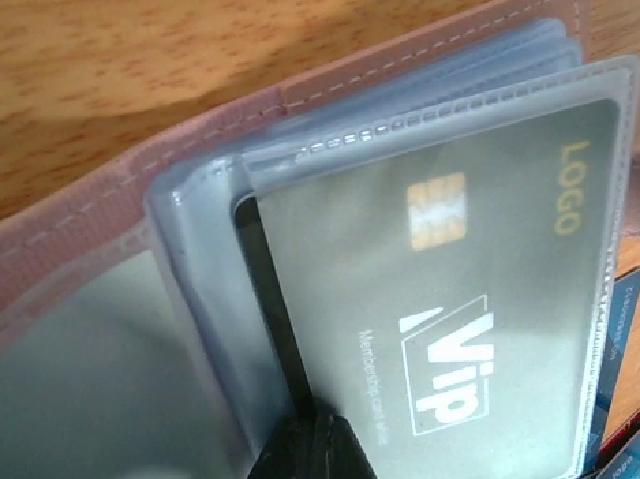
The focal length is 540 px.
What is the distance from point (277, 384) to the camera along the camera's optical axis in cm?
8.4

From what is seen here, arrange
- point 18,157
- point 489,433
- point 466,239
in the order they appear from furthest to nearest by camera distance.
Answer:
1. point 489,433
2. point 466,239
3. point 18,157

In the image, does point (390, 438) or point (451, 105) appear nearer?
point (451, 105)

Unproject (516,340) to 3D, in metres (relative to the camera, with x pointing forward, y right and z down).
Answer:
(0.092, 0.034, 0.017)

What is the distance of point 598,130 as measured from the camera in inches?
2.90

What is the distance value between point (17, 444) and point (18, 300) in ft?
0.064

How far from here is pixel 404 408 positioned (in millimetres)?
94

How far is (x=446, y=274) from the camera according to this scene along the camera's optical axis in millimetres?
81

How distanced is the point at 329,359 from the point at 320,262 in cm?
1.9

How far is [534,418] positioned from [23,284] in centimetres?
9.3

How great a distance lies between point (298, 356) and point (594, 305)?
0.051 metres

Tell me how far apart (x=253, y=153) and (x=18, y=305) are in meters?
0.032

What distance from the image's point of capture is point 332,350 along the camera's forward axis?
0.083 meters

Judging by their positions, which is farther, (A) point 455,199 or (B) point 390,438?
(B) point 390,438

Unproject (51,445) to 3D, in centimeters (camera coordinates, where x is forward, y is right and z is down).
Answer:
(6.7, -3.5, 2.7)

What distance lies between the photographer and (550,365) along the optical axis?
9.7cm

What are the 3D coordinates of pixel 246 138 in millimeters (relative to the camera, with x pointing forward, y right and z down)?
(66, -9, -12)

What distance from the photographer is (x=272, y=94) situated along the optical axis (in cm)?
6.8

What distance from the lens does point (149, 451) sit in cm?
7.7

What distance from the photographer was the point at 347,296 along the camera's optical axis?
78 mm

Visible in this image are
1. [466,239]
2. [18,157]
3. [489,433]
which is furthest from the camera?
[489,433]

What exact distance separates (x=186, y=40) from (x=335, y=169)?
2.3 centimetres

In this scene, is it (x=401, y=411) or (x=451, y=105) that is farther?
(x=401, y=411)
